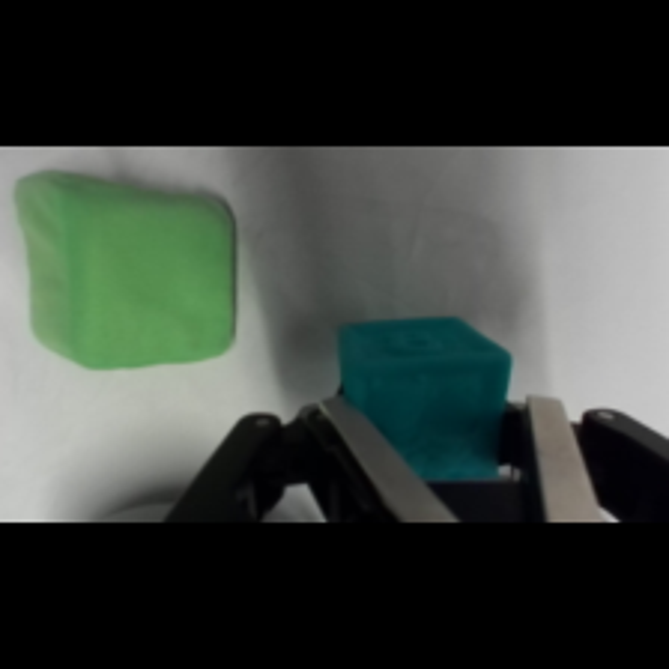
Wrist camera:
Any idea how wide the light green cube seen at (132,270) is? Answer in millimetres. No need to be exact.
88 millimetres wide.
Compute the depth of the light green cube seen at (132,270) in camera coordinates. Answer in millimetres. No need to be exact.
About 142 millimetres from the camera.
